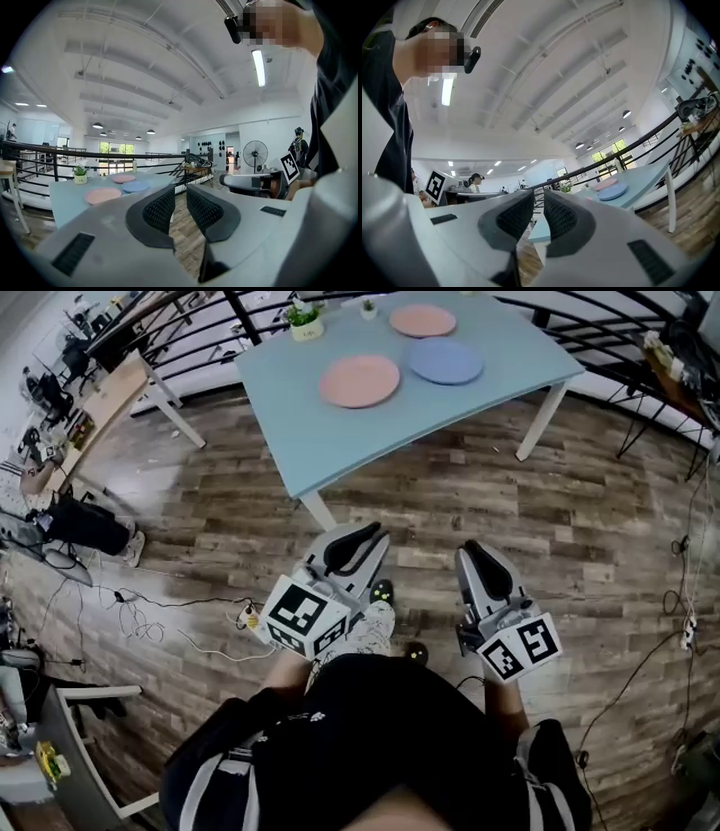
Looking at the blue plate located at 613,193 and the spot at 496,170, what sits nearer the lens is the blue plate located at 613,193.
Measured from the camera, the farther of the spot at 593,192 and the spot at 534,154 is the spot at 534,154.
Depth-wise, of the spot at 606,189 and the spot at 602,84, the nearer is the spot at 606,189.
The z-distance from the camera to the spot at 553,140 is 5.89 m.
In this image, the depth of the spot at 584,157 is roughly 6.17 m.
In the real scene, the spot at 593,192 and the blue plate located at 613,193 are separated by 0.32 m, point to point.
